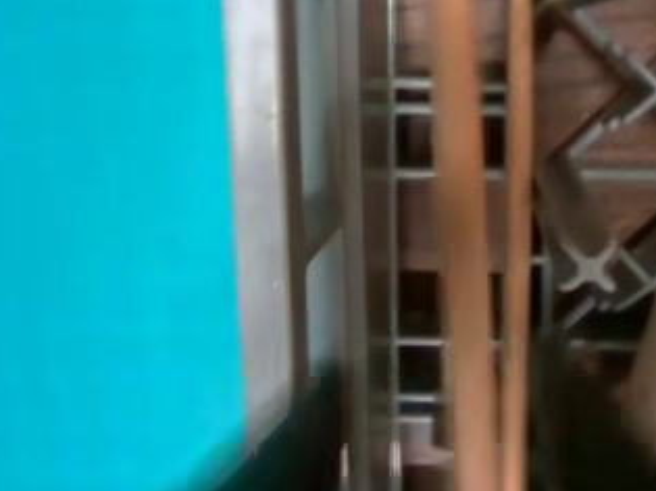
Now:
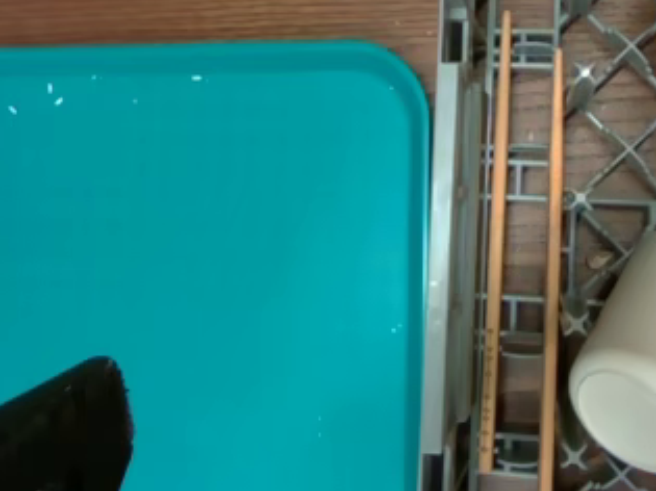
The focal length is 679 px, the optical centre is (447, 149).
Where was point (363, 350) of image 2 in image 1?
[210, 413]
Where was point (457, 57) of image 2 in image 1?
out of view
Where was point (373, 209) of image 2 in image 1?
[200, 189]
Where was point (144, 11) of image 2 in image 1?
out of view
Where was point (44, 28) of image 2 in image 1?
out of view
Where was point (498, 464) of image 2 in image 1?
out of view
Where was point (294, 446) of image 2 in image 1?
out of view
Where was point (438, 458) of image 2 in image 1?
out of view
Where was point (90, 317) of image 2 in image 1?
out of view
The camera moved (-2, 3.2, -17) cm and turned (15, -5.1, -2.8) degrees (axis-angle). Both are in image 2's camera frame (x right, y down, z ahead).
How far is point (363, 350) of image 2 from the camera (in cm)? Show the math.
Same point in image 1: (210, 413)
Lens distortion: small
Corrected for the turn = (210, 413) rotated by (-15, 5.1, 2.8) degrees = (228, 621)
Disparity in y = 621 - 350 = 271 px
Pixels from centre = 621 - 149 = 472 px
Depth = (focal length × move down - pixels from centre × move ahead) / disparity = (679 × 3.2 - 472 × (-17)) / 271 = (2172.8 - (-8024)) / 271 = 10196.8 / 271 = 37.6 cm
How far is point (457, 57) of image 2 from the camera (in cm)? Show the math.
Same point in image 1: out of view, so can't triangulate
Depth by eye ≈ 30.0 cm
